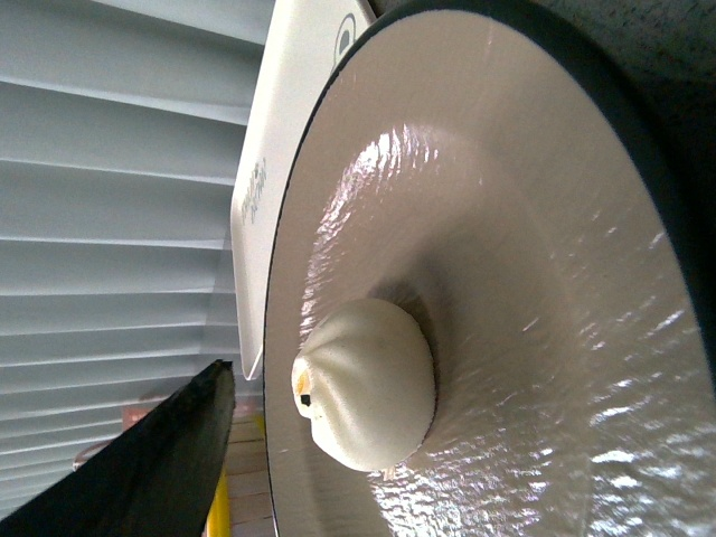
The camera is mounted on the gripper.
[request] So how far away from us is the spot at pixel (57, 184) in this picture?
[reply] I'd say 63.2 centimeters.
[request] Determine whether the spot at pixel (371, 123) is positioned farther from the camera than the spot at pixel (350, 516). Answer yes or no.
[reply] no
[request] Estimate the real-world distance between the spot at pixel (371, 123) and the spot at pixel (290, 263).
[reply] ~9.9 centimeters
[request] How do the spot at pixel (290, 263) and the spot at pixel (165, 229) compare, which is closer to the camera?
[reply] That's the spot at pixel (290, 263).
[request] Depth to the spot at pixel (118, 229), please.
[reply] 69.4 centimeters.
